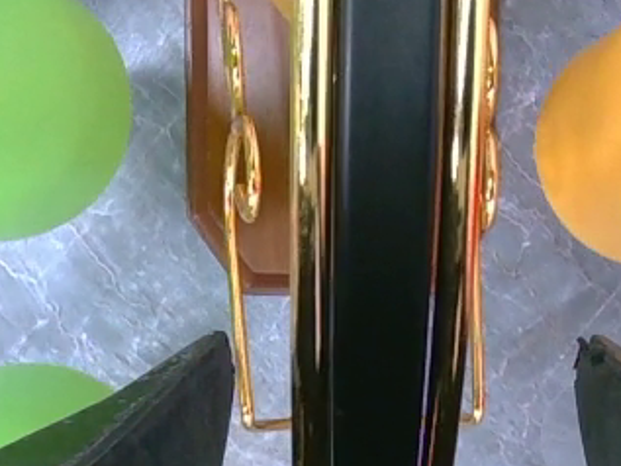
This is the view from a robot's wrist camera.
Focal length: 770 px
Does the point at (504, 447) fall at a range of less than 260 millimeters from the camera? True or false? false
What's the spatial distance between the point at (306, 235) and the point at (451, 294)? around 22 millimeters
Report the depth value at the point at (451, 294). around 109 millimeters
